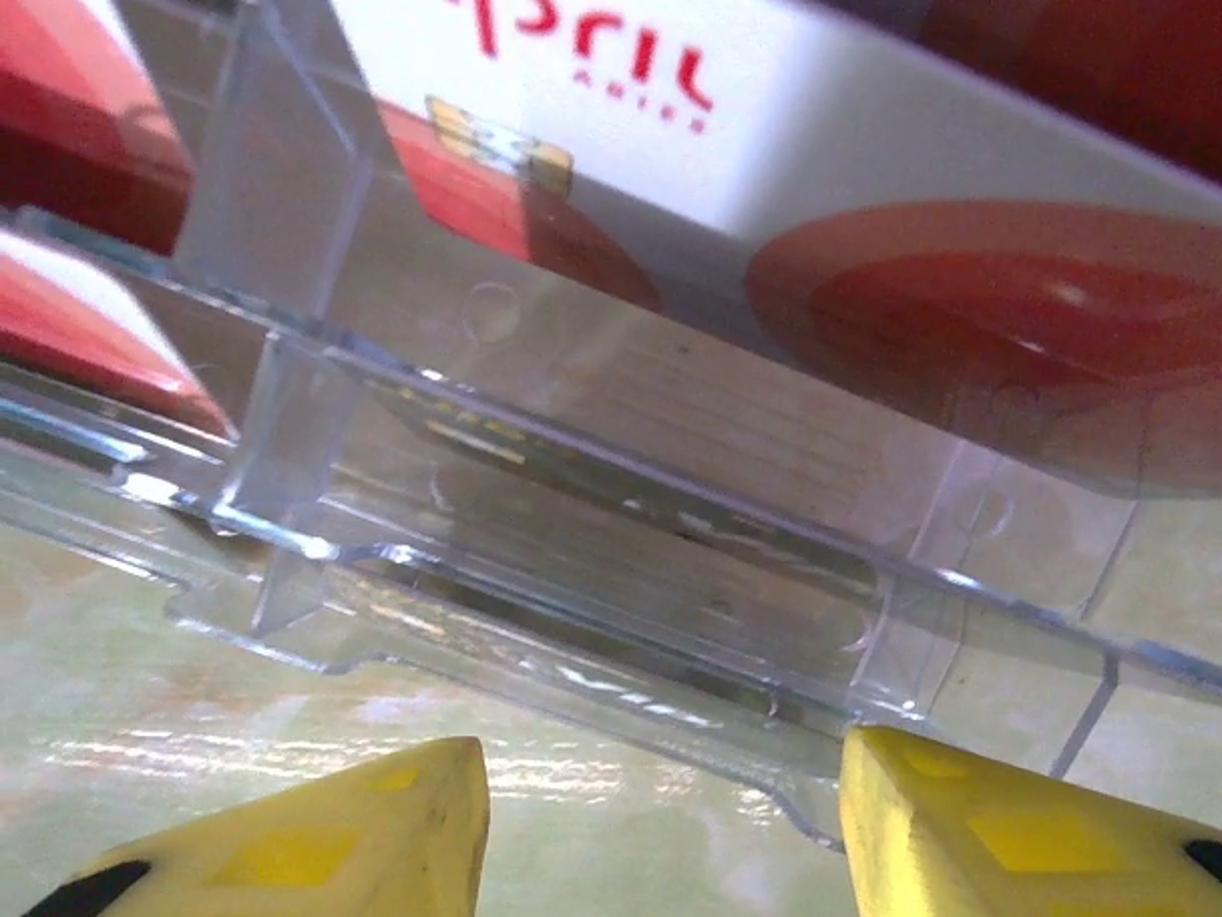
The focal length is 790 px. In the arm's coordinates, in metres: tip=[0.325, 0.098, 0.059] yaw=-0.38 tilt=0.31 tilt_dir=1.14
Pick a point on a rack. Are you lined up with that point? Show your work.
Rack: at (603, 564)
Spot straight below the gripper: (656, 639)
Offset right in the picture ≈ -0.009 m
Offset up in the picture ≈ 0.014 m
Picture right, in the arm's axes = (cos(yaw), sin(yaw)) = (cos(-0.38), sin(-0.38)) = (0.929, -0.371)
Picture up, in the arm's axes = (-sin(yaw), cos(yaw)) = (0.371, 0.929)
Move = offset right · picture right + offset up · picture up = -0.009 · (0.929, -0.371) + 0.014 · (0.371, 0.929) = (-0.003, 0.016) m
Goal = tip + move = (0.325, 0.098) + (-0.003, 0.016) = (0.322, 0.114) m
Length of the move = √((-0.003)² + 0.016²) = 0.016 m
Lined up (within 0.02 m)? 0.016 < 0.02, so yes
